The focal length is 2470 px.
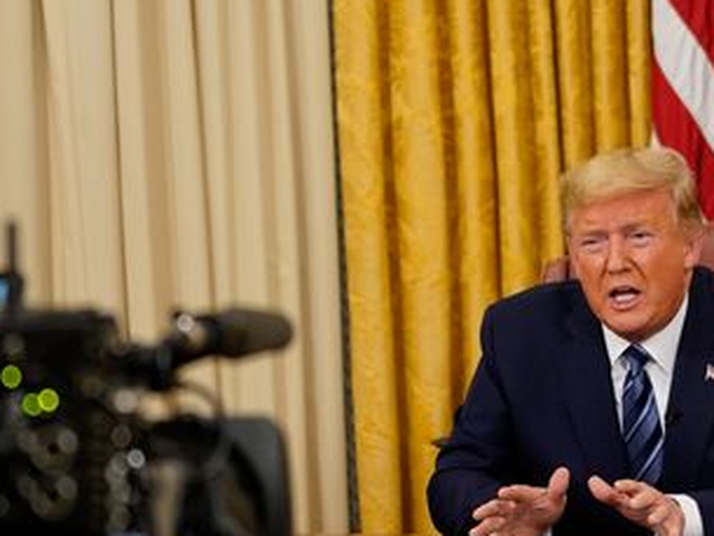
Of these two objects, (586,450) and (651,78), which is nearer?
(586,450)

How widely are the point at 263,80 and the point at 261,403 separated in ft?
2.38

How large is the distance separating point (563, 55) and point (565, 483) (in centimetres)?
209

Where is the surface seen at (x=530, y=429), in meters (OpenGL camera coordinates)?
(0.27, -0.25, -3.80)

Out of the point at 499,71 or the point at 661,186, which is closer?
the point at 661,186

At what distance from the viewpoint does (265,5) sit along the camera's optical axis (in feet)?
18.4

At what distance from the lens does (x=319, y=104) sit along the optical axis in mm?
5551

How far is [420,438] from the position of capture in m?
5.44

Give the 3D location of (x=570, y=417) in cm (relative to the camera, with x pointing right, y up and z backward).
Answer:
(32, -23, -377)

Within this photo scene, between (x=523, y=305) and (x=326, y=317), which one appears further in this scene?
(x=326, y=317)

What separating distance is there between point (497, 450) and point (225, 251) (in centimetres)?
188

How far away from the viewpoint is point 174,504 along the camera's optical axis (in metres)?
1.49

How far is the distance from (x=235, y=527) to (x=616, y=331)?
232 centimetres

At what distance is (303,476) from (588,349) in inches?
75.9

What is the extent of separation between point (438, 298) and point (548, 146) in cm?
41

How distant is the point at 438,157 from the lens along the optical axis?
540cm

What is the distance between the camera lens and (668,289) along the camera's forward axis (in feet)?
12.4

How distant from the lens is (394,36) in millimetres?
5453

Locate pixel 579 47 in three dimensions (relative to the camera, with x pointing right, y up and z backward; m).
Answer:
(0.48, 0.48, -5.34)

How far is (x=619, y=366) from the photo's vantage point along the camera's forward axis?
3.82 metres

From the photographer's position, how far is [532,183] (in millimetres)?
5390
